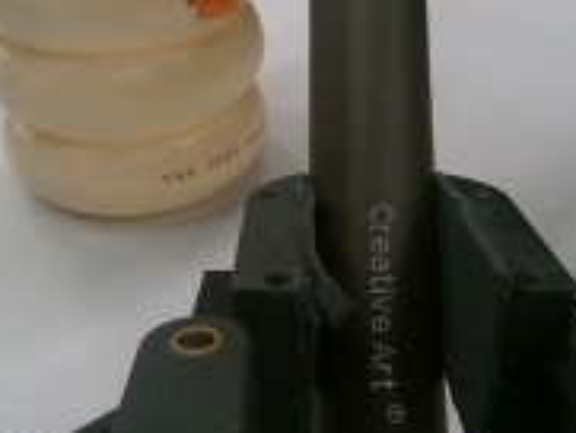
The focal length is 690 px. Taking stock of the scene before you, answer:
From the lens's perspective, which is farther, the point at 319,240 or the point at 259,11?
the point at 259,11

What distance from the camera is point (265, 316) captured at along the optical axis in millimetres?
72

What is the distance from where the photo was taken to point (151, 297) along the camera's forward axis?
0.227m

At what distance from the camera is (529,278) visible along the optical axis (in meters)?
0.071

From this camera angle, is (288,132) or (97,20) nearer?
(97,20)

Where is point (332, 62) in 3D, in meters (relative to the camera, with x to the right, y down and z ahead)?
(0.006, -0.020, 0.091)

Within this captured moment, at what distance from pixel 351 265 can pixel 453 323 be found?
0.014 meters

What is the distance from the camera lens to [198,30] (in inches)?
8.73

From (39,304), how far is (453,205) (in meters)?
0.177

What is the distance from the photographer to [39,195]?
0.896 feet

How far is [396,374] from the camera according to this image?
8.4 cm

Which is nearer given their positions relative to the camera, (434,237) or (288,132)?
(434,237)

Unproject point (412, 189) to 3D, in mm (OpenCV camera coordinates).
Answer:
(16, -3, 87)

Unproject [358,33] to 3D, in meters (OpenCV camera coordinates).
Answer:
(0.009, -0.024, 0.091)

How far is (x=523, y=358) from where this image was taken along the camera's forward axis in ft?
0.240

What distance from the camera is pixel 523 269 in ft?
0.238

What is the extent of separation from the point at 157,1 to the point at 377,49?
13.4cm

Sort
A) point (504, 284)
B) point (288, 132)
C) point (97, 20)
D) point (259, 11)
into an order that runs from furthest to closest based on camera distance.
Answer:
point (259, 11)
point (288, 132)
point (97, 20)
point (504, 284)

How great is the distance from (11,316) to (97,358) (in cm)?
3.6

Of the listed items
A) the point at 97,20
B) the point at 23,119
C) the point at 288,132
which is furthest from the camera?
the point at 288,132

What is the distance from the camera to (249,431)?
60 millimetres

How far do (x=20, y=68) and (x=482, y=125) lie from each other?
7.59 inches
